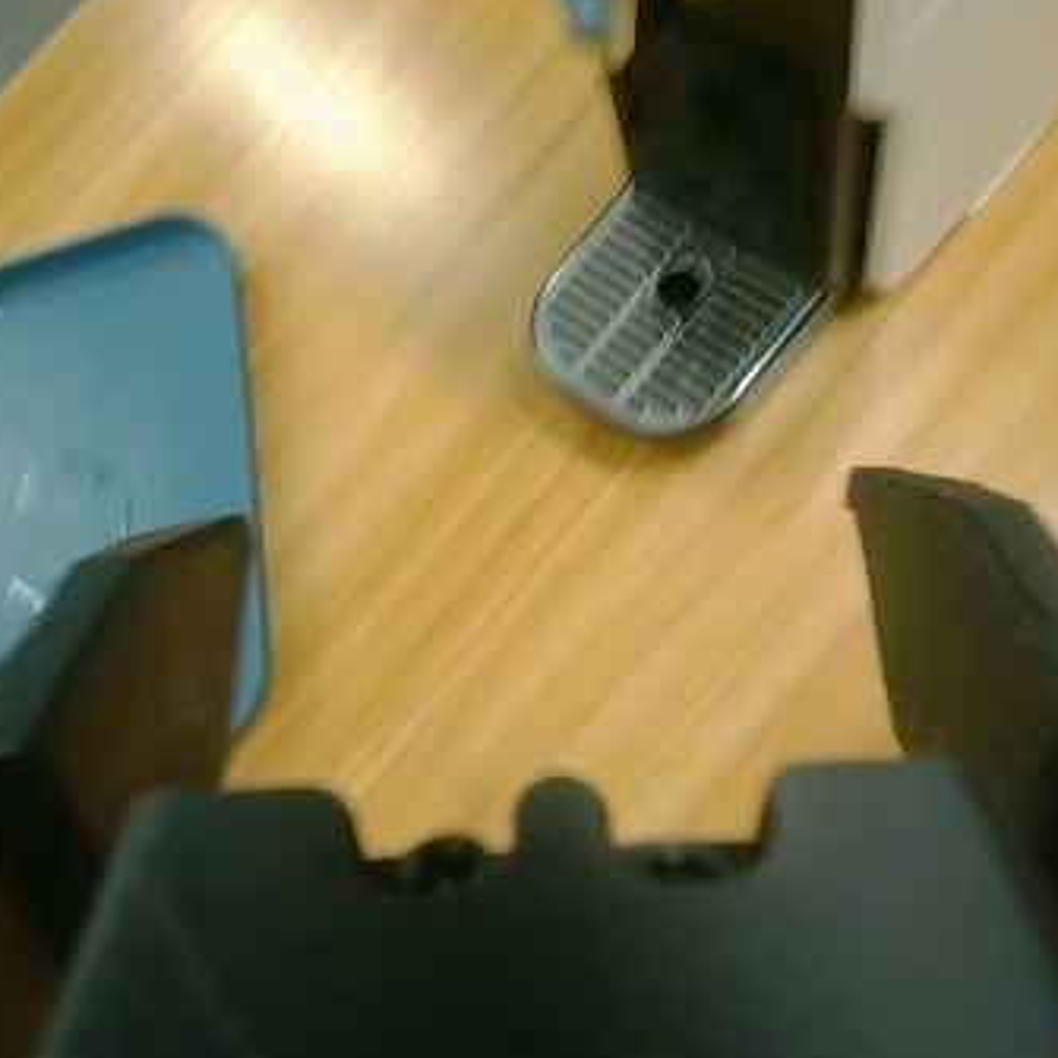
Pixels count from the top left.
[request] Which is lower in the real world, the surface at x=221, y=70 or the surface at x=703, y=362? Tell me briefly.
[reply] It's the surface at x=221, y=70.
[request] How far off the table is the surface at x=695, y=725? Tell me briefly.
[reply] Its height is 0.000 meters.
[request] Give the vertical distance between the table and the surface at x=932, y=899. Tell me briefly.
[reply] It's 0.251 meters up.
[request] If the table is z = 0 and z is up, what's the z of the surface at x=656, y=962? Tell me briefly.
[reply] It's 0.256 meters up.
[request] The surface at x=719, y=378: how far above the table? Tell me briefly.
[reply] It's 0.025 meters up.
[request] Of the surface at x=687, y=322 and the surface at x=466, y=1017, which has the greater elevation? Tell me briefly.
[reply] It's the surface at x=466, y=1017.
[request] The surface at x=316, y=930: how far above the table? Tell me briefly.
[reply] It's 0.258 meters up.
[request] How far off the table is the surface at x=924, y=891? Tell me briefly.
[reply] It's 0.251 meters up.
